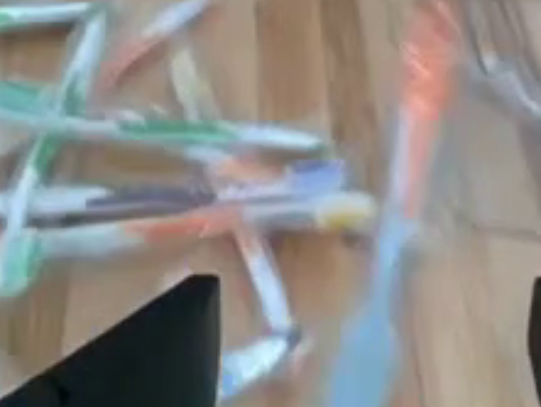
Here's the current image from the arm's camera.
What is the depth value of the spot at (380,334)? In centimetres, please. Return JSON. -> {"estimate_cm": 37.7}
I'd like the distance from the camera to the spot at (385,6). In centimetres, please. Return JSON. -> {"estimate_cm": 53.7}
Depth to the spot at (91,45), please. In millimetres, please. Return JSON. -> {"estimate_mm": 404}
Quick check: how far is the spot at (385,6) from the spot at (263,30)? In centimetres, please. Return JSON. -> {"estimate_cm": 10.4}
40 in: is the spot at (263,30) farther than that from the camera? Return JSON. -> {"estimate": false}
